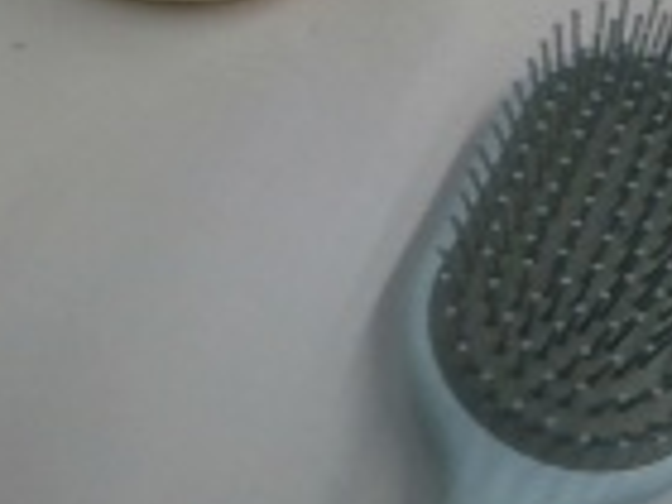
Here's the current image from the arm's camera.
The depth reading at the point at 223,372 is 22.8 cm.
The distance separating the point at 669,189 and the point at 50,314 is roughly 13.7 cm.
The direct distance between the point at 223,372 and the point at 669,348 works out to 9.3 cm.
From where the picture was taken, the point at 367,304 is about 23.7 cm away.
